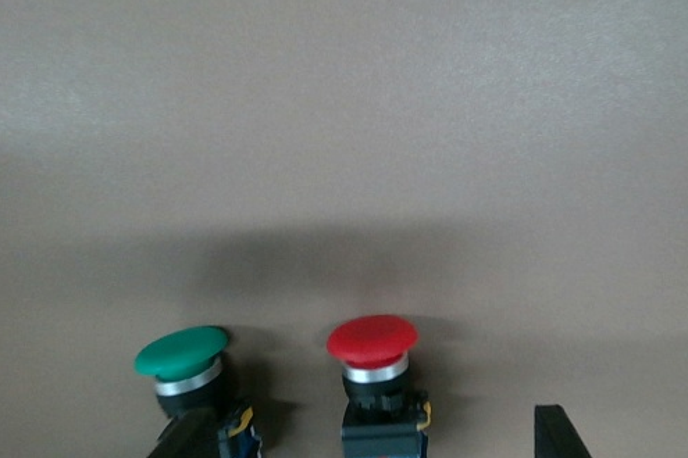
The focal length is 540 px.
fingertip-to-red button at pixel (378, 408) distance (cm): 6
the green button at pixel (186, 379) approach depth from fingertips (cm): 6
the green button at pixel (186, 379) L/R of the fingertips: left
